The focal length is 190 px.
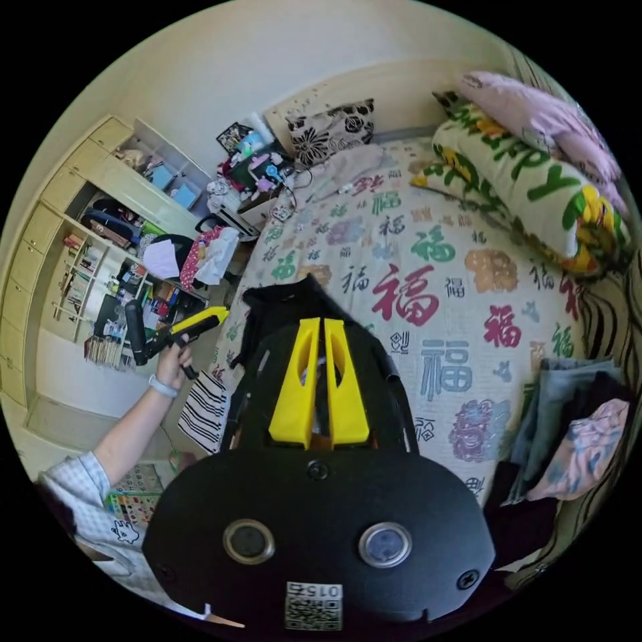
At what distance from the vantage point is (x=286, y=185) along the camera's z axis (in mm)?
911

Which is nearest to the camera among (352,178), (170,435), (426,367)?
(426,367)

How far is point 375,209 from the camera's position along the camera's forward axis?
1.983 feet

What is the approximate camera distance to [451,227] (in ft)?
1.44

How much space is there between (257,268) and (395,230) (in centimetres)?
62.3

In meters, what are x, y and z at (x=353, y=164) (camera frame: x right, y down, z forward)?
(0.166, -0.777, 0.714)

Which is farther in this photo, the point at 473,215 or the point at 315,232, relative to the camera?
the point at 315,232

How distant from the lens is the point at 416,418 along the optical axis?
0.34 m

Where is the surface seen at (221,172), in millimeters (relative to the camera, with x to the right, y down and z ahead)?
(-774, -1198, 1070)

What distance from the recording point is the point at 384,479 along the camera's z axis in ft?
0.13

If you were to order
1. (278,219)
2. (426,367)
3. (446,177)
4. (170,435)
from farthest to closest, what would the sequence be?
(170,435) → (278,219) → (446,177) → (426,367)

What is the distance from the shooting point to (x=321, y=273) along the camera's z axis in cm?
61.2

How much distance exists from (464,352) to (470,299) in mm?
130

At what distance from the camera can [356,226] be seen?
0.62 metres

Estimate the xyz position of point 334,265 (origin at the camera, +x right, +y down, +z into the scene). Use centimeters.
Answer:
(5.1, -19.5, 59.9)

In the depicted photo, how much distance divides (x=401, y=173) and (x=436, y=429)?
3.000ft

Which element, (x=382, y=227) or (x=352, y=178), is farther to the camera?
(x=352, y=178)

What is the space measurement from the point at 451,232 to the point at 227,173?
1.55 meters

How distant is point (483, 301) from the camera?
1.125 feet

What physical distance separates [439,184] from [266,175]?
3.615ft

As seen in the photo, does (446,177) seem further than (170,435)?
No

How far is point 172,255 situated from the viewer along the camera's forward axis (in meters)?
1.07

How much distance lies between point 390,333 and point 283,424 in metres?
0.41
